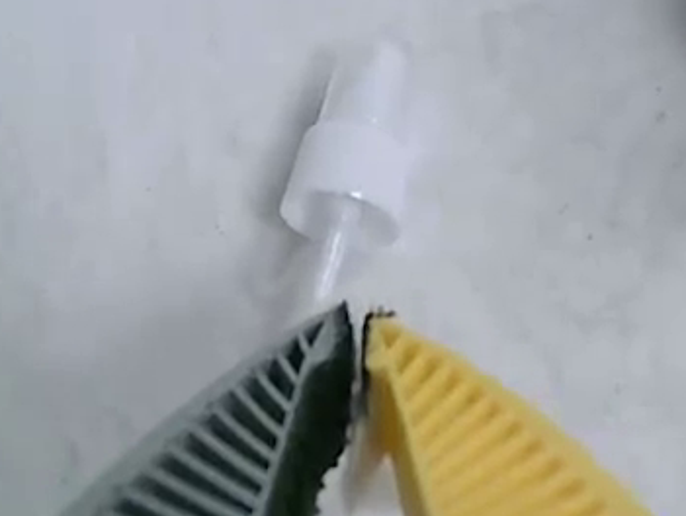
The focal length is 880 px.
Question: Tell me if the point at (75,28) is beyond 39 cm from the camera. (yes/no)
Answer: no

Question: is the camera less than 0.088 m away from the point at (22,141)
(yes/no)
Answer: no

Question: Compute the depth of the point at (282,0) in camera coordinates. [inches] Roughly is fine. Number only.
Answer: 8

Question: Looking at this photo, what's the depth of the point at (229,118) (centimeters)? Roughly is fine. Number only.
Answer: 19

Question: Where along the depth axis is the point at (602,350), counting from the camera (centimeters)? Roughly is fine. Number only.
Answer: 16

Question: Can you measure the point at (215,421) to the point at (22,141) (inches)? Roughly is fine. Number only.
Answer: 4

